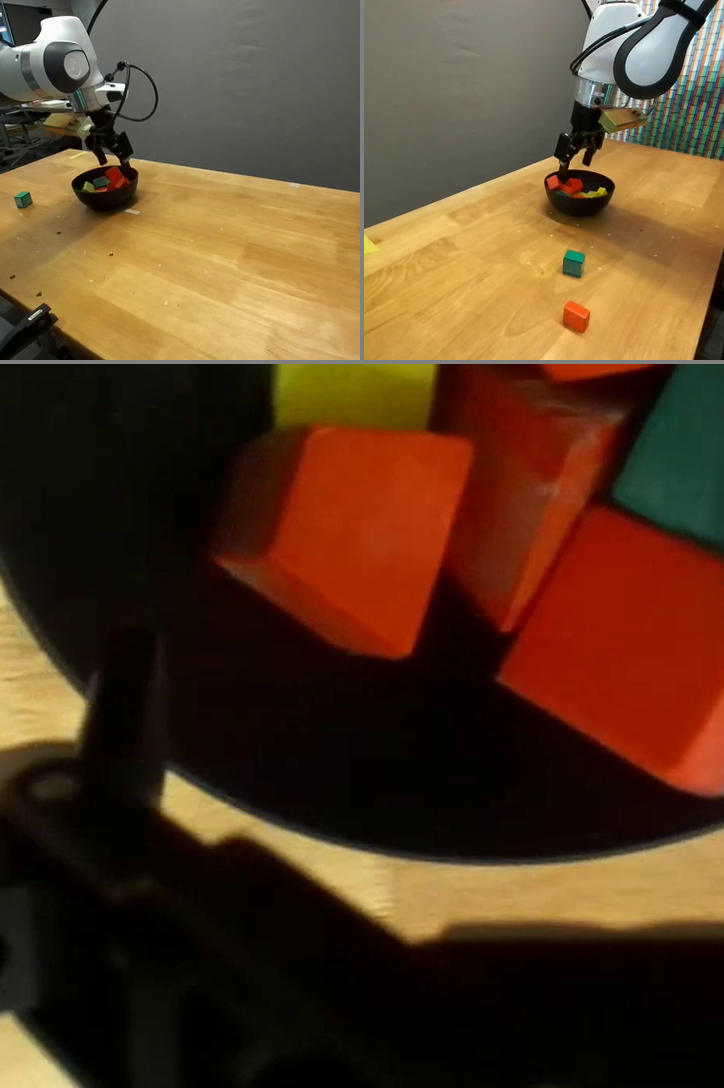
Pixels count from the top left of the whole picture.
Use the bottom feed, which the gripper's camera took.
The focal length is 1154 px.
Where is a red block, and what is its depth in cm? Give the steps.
Position in the image: (638, 649)
Edge pixels: (601, 744), (711, 553)
Size in pixels = √((711 - 601)² + (744 - 553)²) = 220 px
Real size ≈ 3.7 cm
Distance = focal length · real size / size in pixels = 1154 · 3.7 / 220 = 19.4 cm
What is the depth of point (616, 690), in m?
0.199
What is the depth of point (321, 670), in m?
0.227
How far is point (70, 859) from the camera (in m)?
0.103
